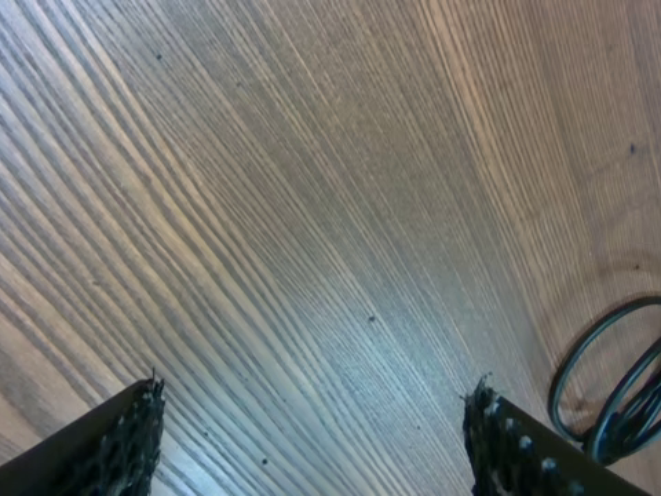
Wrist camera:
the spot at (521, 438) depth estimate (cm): 8
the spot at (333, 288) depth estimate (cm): 23
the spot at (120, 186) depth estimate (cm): 19
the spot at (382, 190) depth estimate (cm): 22
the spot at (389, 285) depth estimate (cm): 24
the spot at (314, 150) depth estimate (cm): 20
